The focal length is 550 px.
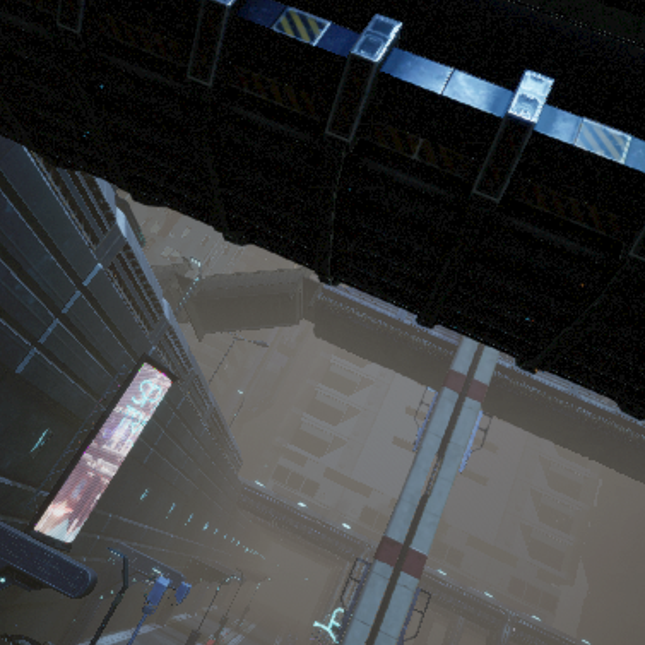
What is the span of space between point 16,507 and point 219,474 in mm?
24275

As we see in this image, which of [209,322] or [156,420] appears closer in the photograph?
[156,420]

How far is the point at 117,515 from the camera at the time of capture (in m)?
25.4

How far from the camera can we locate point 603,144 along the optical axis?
4.26 metres

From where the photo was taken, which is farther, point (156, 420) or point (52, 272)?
point (156, 420)

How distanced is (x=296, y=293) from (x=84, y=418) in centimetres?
1623

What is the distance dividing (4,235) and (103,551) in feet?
58.9

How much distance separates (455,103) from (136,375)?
17141 millimetres

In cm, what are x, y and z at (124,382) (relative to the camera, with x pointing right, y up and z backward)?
(-679, -208, -1916)

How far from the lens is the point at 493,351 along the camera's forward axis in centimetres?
2885

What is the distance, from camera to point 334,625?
91.2 feet

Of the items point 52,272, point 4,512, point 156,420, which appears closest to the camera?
point 52,272

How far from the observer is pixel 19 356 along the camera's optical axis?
14.0m

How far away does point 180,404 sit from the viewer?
2627 centimetres

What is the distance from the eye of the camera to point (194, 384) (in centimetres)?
2824

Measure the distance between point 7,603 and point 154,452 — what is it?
27.1 feet

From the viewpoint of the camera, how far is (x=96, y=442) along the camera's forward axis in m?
20.2

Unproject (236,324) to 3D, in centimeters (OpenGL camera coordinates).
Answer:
(-534, -14, -3487)

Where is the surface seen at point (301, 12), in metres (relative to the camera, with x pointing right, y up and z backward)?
(-0.17, 2.66, -4.77)

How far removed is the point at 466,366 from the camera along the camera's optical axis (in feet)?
93.2

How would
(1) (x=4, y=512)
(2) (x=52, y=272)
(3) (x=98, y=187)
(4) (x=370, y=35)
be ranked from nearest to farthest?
(4) (x=370, y=35) < (2) (x=52, y=272) < (3) (x=98, y=187) < (1) (x=4, y=512)

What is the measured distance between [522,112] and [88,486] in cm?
2053

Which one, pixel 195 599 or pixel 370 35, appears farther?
pixel 195 599
